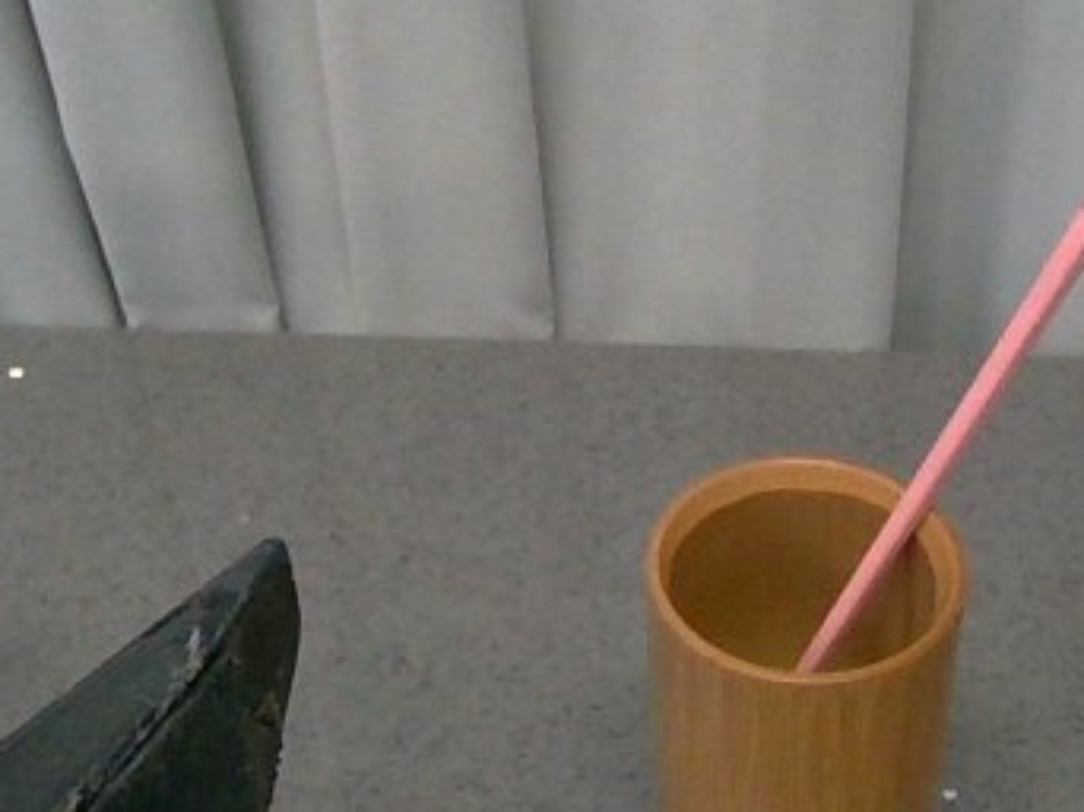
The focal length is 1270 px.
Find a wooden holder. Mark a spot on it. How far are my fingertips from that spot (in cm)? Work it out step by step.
Where the fingertips would meet: at (784, 574), depth ≈ 10.0 cm
Wooden holder: at (793, 781), depth ≈ 29.9 cm
Forward = object depth - fingertip depth = 29.9 - 10.0 = 19.9 cm
Right of the fingertips ≈ 1.8 cm
Down from the fingertips ≈ 9.4 cm
Total distance = √(forward² + right² + down²) = √(19.9² + 1.8² + 9.4²) = 22.1 cm
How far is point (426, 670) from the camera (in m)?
0.449
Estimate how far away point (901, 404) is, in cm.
58.6
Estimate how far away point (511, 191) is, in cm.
59.1
